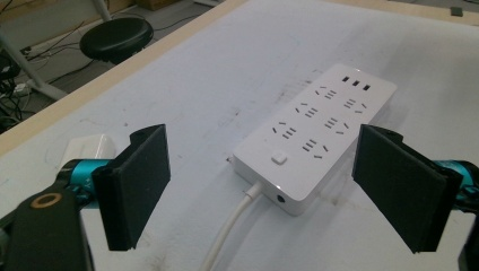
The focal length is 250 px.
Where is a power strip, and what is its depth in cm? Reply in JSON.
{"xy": [286, 156], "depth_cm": 24.3}
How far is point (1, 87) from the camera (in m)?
1.528
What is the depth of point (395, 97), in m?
0.334
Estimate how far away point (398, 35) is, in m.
0.447
